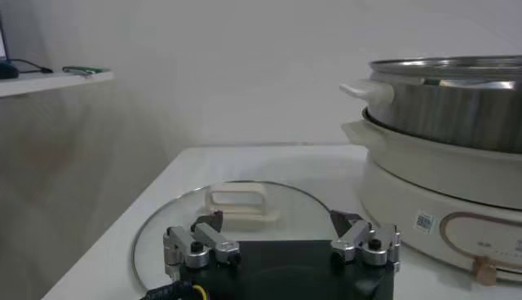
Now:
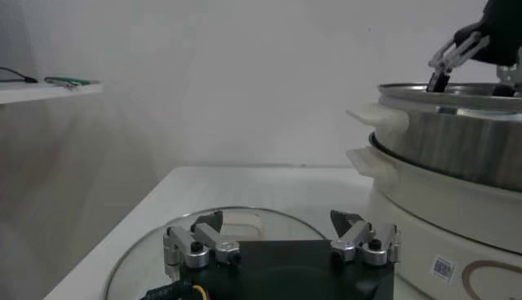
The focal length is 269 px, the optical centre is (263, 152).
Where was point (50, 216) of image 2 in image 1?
[71, 198]
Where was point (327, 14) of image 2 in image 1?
out of view
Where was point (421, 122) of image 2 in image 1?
[407, 94]
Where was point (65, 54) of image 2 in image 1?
[75, 44]
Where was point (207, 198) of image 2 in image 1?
[216, 175]
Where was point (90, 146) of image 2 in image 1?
[104, 131]
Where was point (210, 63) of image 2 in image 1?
[213, 48]
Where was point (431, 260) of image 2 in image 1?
[414, 217]
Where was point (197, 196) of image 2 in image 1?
[207, 173]
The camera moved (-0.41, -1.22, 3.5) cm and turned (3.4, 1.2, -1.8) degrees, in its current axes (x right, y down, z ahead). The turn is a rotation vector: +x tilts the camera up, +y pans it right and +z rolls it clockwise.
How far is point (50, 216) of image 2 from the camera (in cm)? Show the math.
Match in image 1: (71, 198)
Lens distortion: small
With the camera's turn undone = (71, 198) rotated by (-3.4, -1.2, 1.8) degrees = (58, 209)
Shift in x = 58 - 50 = 8 px, too small to triangulate
Depth by eye ~ 77.0 cm
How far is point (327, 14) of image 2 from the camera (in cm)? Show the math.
Match in image 1: out of view, so can't triangulate
Depth by eye ~ 57.9 cm
